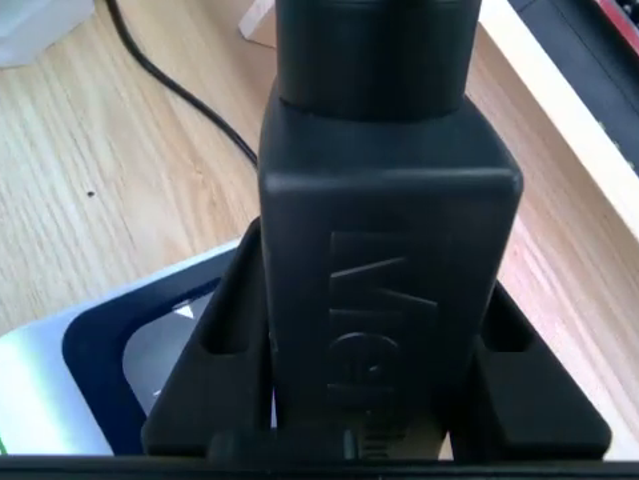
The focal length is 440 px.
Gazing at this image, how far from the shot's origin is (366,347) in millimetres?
73

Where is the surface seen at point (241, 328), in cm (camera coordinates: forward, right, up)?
(9.0, -1.6, -1.8)

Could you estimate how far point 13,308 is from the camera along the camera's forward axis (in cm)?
17.1

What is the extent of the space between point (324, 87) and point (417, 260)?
29mm

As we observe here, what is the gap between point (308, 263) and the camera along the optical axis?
6.4 centimetres

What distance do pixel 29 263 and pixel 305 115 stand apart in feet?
0.56

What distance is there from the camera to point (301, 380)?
78 mm

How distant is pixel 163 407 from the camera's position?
70mm

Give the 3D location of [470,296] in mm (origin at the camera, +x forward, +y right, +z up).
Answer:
(67, 24, -9)

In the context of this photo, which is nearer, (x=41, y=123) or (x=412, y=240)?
(x=412, y=240)

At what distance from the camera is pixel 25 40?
23.6 centimetres

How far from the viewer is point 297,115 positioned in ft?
0.22

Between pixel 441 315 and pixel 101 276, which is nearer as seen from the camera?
pixel 441 315

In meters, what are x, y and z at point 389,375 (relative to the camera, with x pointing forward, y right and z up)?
(0.078, 0.013, -0.024)

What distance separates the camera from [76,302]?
7.48 inches

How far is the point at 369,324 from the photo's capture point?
2.78 inches

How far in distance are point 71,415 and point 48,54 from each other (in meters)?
0.22

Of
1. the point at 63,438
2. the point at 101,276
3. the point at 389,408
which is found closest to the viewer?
the point at 389,408

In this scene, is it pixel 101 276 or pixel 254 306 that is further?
pixel 101 276

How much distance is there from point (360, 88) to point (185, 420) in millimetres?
58

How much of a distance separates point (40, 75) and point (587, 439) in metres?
0.28

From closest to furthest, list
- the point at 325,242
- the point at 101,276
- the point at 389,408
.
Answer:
the point at 325,242 < the point at 389,408 < the point at 101,276

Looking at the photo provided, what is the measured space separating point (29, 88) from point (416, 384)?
24.7 cm
